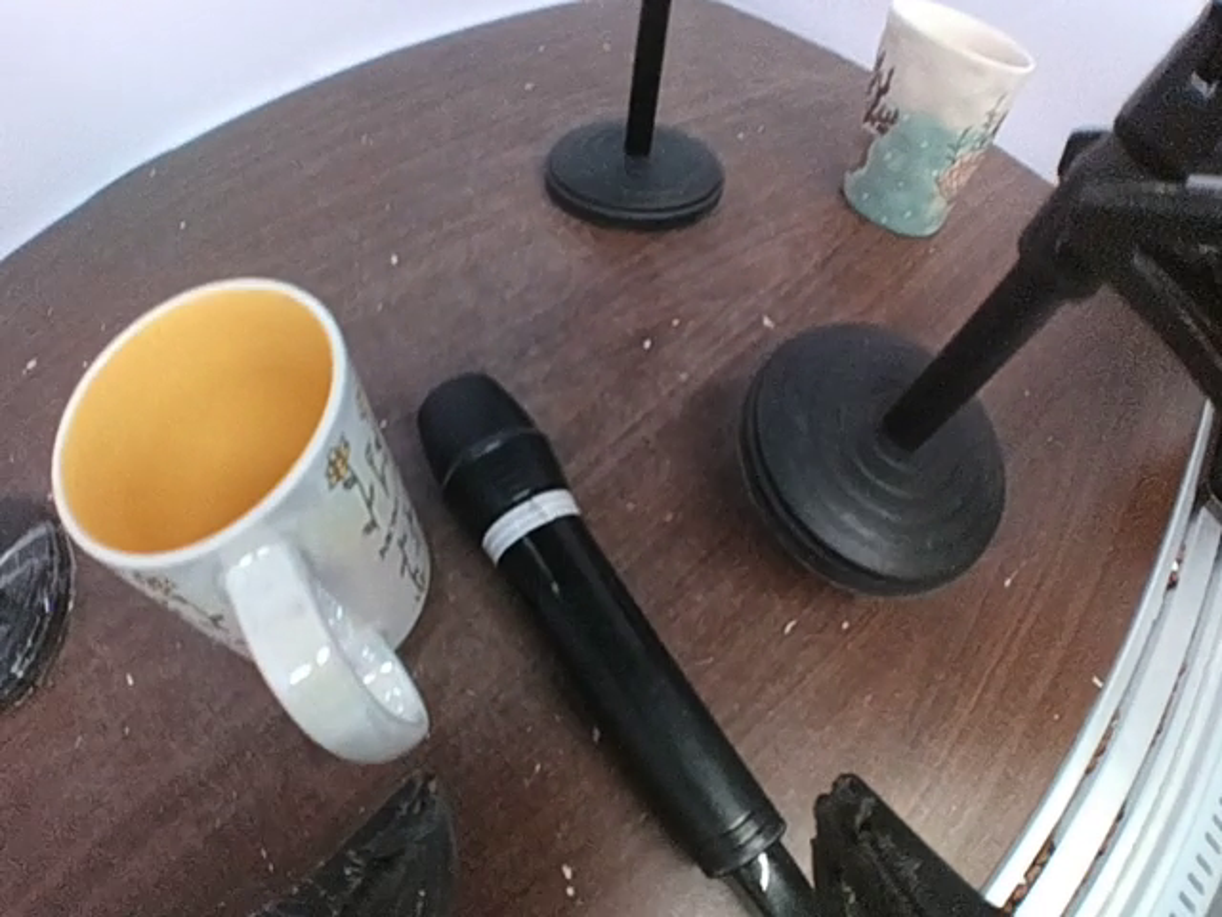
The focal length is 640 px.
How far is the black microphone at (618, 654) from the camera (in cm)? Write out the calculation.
True size ≈ 3.1 cm
Endpoints: (575, 682), (654, 632)
Size in pixels = √((654 - 575)² + (682 - 632)²) = 93 px
Depth = focal length · true size / size in pixels = 640 · 3.1 / 93 = 21.3 cm
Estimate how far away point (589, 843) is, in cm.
19.6
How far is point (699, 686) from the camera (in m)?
0.227
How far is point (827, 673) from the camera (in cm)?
23.2
